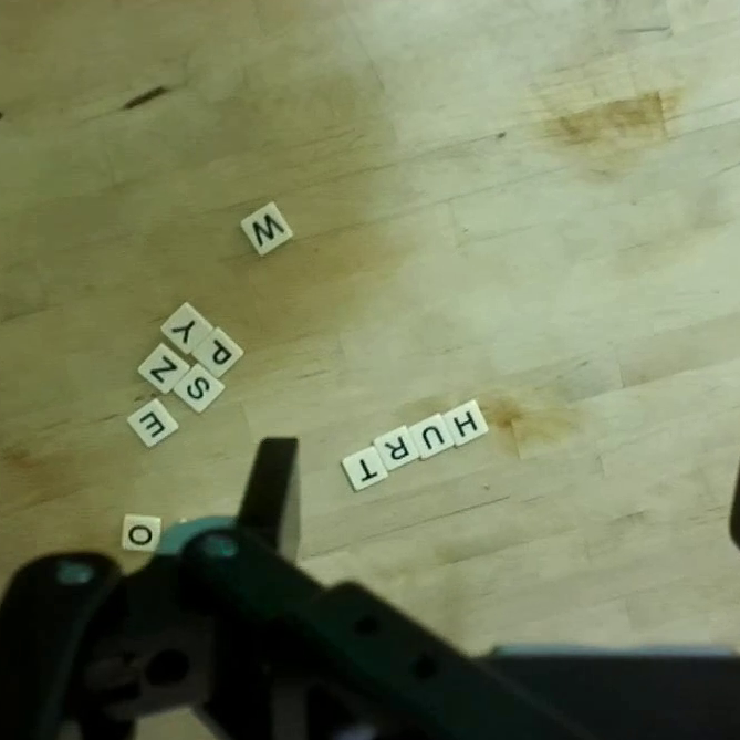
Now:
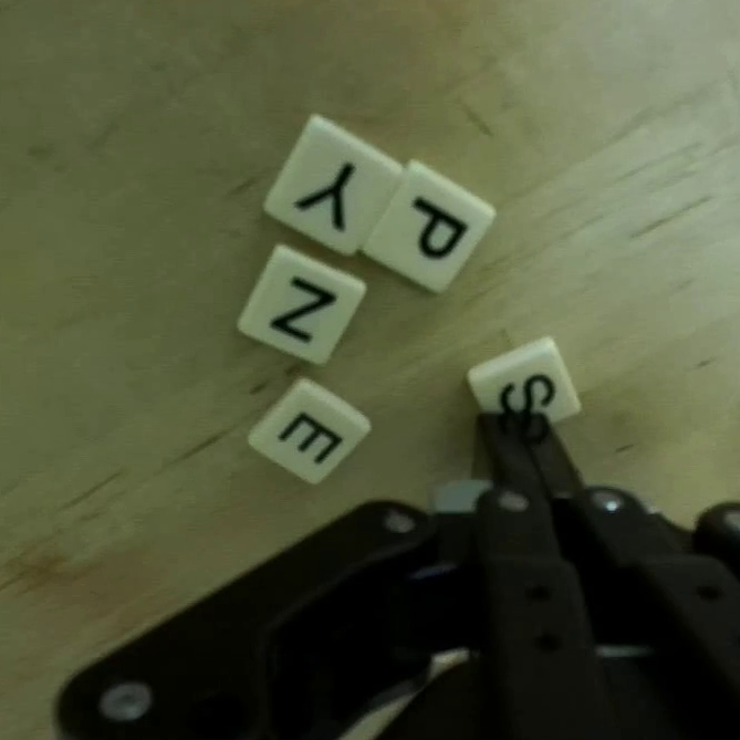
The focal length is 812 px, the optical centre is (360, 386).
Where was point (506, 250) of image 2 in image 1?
[245, 370]
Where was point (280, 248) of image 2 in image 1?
[161, 344]
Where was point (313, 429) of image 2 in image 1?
[154, 421]
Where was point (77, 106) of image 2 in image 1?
[107, 276]
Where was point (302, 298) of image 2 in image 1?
[164, 364]
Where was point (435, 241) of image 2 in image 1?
[219, 357]
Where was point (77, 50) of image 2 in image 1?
[114, 260]
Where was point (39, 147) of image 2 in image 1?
[89, 286]
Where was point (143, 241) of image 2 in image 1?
[113, 328]
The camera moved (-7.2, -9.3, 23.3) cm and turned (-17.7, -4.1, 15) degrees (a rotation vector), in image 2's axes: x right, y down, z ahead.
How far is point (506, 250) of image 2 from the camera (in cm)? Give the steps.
In image 1: (245, 370)
Lens distortion: small
With the camera's turn undone = (245, 370) rotated by (17.7, 4.1, -15) degrees = (265, 138)
Disparity in x = 265 − 506 = -241 px
Pixels from centre = 265 − 360 = -95 px
Depth = (focal length × move right − pixels from centre × move ahead) ÷ disparity = (812 × (-7.2) − (-95) × 23.3) ÷ (-241) = (-5846.4 − (-2213.5)) ÷ (-241) = -3632.9 ÷ (-241) = 15.1 cm
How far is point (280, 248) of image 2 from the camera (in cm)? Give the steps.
In image 1: (161, 344)
Lens distortion: small
With the camera's turn undone = (161, 344) rotated by (17.7, 4.1, -15) degrees = (174, 135)
Disparity in y = 135 − 248 = -113 px
Pixels from centre = 135 − 386 = -251 px
Depth = (focal length × move down − pixels from centre × move ahead) ÷ disparity = (812 × (-9.3) − (-251) × 23.3) ÷ (-113) = (-7551.6 − (-5848.3)) ÷ (-113) = -1703.3 ÷ (-113) = 15.1 cm
